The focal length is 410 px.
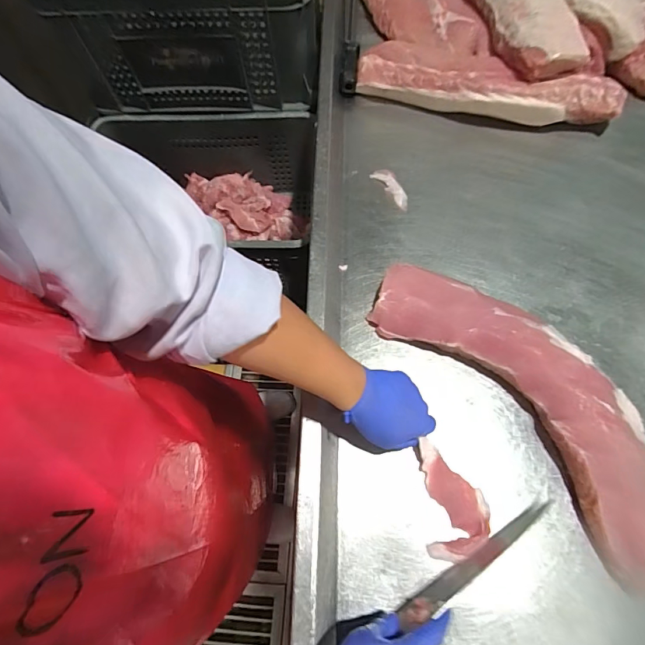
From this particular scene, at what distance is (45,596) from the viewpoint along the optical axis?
0.666ft

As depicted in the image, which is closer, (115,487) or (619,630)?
(115,487)

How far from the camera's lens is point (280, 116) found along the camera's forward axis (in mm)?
898

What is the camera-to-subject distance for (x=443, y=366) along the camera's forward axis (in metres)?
0.578

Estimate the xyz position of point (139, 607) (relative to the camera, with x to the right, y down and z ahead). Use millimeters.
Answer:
(-119, 185, 268)

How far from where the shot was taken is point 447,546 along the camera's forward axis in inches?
19.34

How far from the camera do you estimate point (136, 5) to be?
714mm

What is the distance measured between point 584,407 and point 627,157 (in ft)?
1.795

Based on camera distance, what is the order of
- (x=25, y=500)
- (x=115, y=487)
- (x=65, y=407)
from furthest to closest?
(x=115, y=487) → (x=65, y=407) → (x=25, y=500)

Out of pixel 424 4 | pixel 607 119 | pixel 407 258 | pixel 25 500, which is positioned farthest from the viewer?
pixel 424 4

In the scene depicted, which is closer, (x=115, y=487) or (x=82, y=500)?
(x=82, y=500)

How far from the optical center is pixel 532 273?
638mm

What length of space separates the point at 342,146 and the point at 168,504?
651 mm

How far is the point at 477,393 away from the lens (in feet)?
1.835

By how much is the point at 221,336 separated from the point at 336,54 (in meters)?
0.720

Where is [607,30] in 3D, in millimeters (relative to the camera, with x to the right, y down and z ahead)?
(528, -542, 739)

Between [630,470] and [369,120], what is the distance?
2.297 feet

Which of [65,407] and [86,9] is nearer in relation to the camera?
[65,407]

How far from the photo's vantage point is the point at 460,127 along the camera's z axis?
773mm

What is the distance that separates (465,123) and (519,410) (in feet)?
1.800

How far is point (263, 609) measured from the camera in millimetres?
1183

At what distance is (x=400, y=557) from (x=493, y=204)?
569 millimetres

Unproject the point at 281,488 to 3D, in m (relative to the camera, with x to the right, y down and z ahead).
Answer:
(-0.129, 0.523, 1.289)
